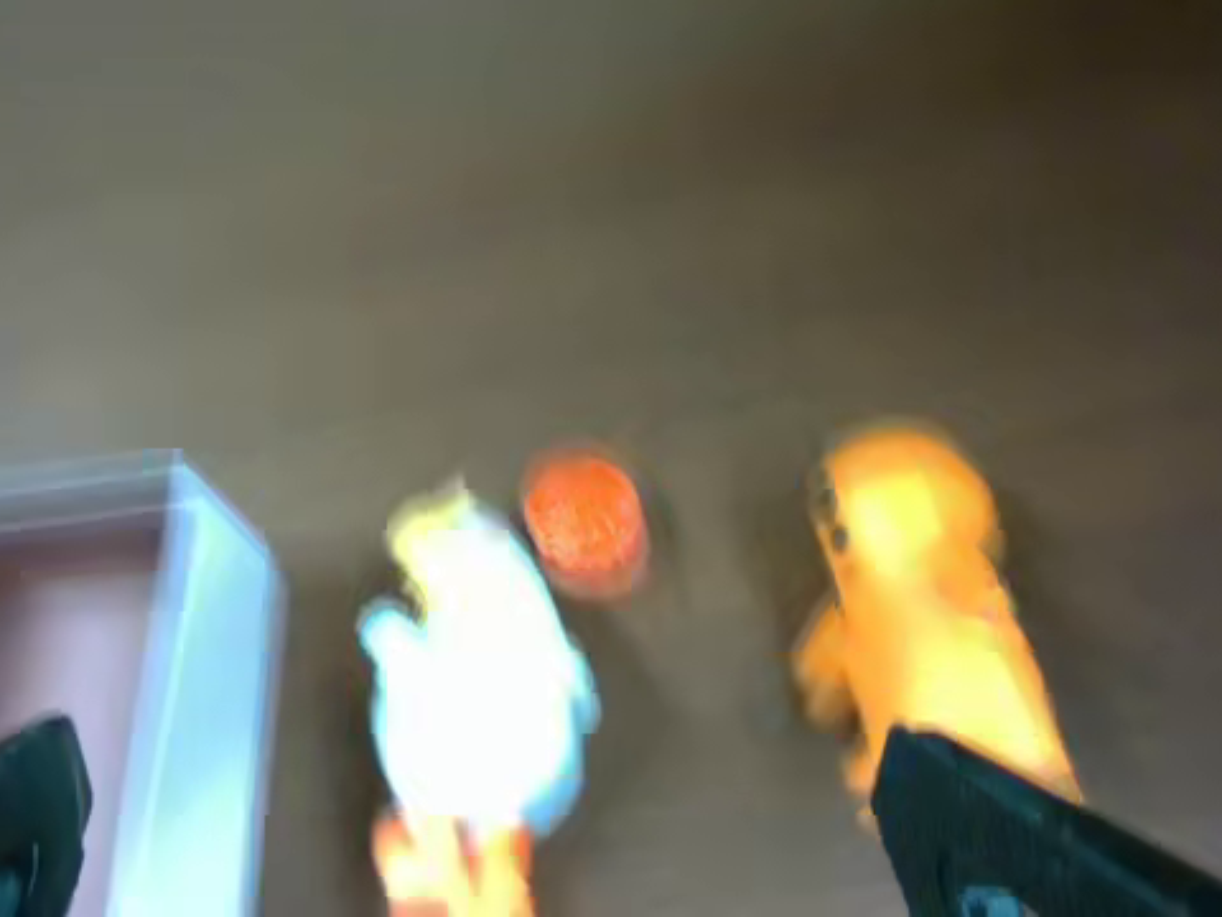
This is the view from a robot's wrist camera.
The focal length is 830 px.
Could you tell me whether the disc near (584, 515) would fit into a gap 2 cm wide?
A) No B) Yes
A)
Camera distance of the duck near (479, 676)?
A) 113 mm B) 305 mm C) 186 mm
B)
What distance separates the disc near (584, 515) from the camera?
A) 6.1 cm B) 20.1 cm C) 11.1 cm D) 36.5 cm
D)
